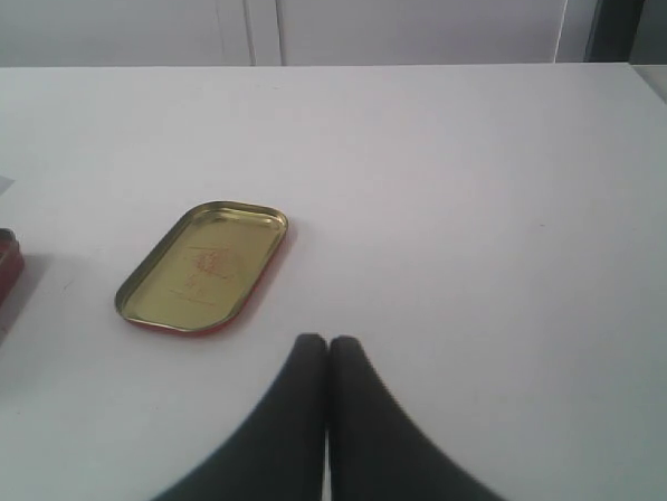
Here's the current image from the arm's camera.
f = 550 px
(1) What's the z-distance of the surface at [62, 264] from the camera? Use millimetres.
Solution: 423mm
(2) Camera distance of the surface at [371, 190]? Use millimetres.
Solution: 479mm
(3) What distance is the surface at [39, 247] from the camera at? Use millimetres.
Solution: 440mm
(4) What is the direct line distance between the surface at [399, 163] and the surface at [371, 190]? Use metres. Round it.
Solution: 0.05m
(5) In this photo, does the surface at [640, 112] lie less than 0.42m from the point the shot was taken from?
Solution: no
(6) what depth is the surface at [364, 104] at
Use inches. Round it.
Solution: 24in
